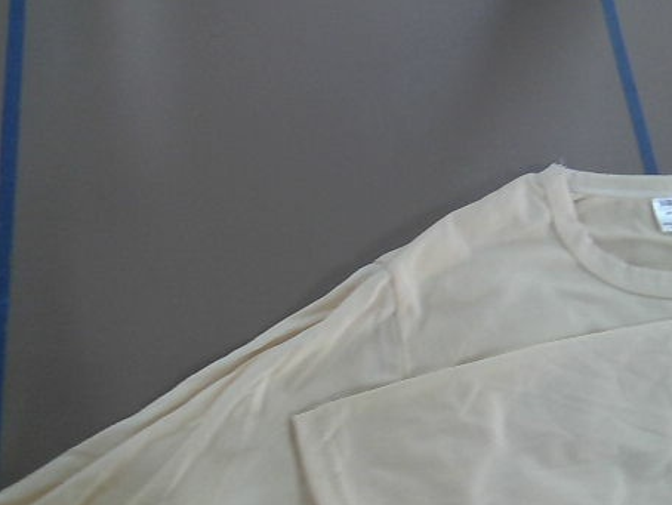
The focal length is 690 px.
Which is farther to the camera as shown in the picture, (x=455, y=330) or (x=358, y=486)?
(x=455, y=330)

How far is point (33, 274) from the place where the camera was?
0.378 meters

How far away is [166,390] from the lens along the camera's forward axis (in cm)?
36.3

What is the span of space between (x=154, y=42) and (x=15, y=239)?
0.150 meters

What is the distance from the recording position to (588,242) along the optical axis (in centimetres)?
42.3

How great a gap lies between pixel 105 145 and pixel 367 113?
0.160 metres

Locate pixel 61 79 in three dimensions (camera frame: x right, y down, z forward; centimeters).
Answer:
(-16.5, -10.4, 42.4)

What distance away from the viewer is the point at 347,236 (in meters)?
0.408

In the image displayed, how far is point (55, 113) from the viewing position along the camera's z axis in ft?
1.361

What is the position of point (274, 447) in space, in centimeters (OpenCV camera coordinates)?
(-3.2, 10.2, 35.5)

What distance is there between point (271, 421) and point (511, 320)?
0.150 meters

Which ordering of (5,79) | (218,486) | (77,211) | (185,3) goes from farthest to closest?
(185,3) > (5,79) > (77,211) > (218,486)

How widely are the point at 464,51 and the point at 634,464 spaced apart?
28.1 cm

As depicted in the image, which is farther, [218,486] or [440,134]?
[440,134]

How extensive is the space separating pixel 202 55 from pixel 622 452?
34.6 centimetres

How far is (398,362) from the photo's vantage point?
14.92 inches

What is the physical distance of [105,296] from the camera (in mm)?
378

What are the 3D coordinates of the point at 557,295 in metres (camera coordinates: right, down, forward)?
(0.132, 0.026, 0.408)

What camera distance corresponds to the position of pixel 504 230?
0.414 meters

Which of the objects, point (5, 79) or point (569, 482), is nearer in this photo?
point (569, 482)

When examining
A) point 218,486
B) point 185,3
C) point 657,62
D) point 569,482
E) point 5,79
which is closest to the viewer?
point 218,486

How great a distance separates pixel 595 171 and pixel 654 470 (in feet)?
0.619

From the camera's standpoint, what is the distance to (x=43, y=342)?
36.5 centimetres
